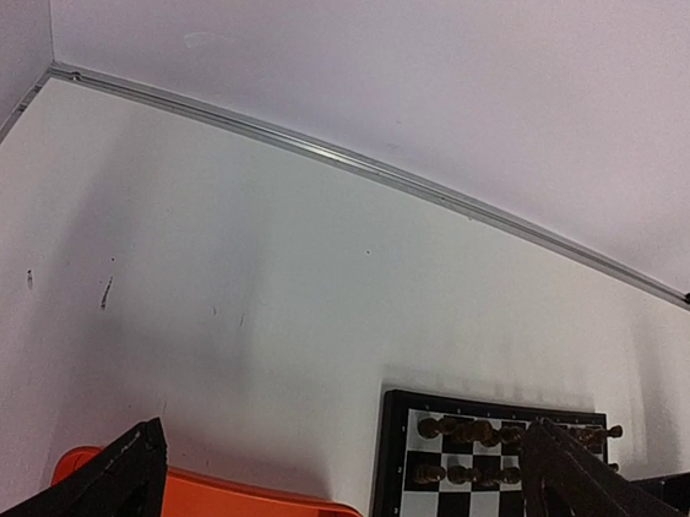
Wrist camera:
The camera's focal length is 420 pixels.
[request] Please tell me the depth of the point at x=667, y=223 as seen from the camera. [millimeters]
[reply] About 488 millimeters.
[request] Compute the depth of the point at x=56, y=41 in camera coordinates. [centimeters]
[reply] I'd estimate 31.8 centimeters.
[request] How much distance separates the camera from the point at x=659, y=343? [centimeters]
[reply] Estimated at 52.2 centimeters.
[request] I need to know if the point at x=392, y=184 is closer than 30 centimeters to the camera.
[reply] nope
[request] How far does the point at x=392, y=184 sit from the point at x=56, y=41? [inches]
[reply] Around 15.6 inches, point to point.
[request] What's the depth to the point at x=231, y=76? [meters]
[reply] About 0.366 meters from the camera.
